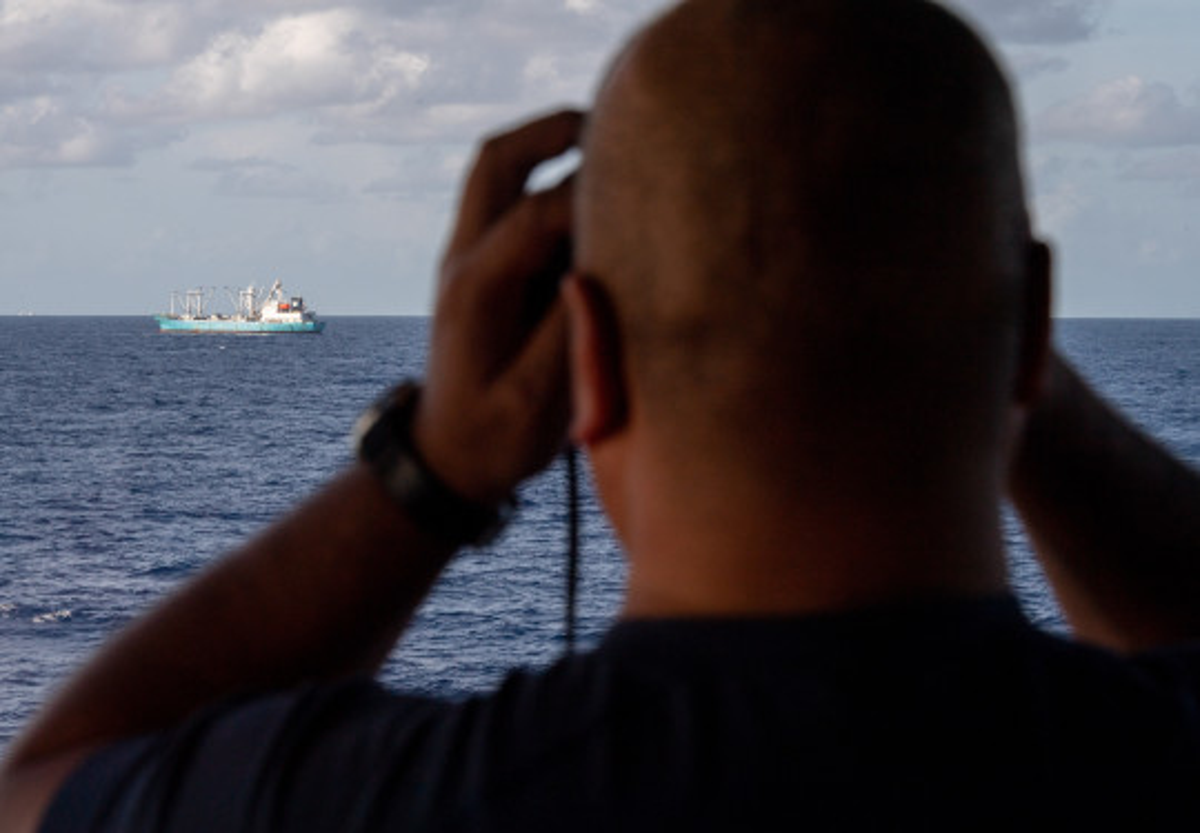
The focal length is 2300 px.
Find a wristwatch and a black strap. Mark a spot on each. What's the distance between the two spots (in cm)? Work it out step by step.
Wristwatch: pixel (416, 474), depth ≈ 89.4 cm
Black strap: pixel (572, 545), depth ≈ 95.8 cm
Gap across the image ≈ 6.7 cm
Depth gap = 95.8 − 89.4 = 6.4 cm
Total distance = √(gap across the image² + depth gap²) = √(6.7² + 6.4²) = 9.3 cm
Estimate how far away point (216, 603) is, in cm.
89.2
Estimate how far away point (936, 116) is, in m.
0.800
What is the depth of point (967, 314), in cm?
80.5
